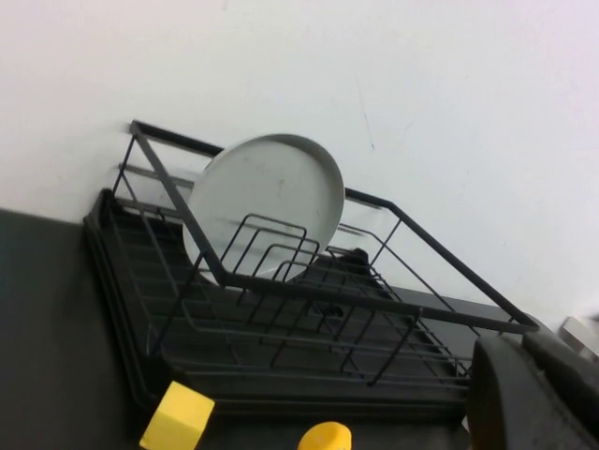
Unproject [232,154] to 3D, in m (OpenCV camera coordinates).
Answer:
(-0.065, -0.080, 0.579)

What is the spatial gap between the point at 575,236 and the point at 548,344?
1.22 metres

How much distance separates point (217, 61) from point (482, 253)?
0.67 meters

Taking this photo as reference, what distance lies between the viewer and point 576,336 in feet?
4.67

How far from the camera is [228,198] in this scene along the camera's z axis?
23.85 inches

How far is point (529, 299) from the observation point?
1.26m

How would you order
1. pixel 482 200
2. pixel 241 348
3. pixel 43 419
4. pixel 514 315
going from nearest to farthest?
pixel 43 419 < pixel 241 348 < pixel 514 315 < pixel 482 200

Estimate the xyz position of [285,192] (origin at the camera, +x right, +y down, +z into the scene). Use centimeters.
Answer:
(-1.2, -4.5, 63.7)

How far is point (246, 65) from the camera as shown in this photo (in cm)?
65.5

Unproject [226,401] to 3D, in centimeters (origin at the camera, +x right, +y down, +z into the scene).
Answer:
(-5.6, 13.6, 45.7)

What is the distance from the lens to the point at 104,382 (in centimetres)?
44.6

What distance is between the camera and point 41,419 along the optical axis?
38.9 cm

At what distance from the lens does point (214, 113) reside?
668 mm

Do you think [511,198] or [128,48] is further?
[511,198]

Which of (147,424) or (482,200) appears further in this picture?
(482,200)

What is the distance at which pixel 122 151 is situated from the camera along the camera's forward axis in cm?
64.2

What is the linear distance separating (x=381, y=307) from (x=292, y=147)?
0.698 ft

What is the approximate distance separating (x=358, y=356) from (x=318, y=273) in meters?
0.20

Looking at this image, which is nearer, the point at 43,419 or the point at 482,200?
the point at 43,419

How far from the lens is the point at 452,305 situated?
101.9 cm

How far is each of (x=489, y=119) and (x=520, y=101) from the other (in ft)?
0.21

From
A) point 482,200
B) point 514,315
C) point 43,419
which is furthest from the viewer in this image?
point 482,200

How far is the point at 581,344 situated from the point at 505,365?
1497mm
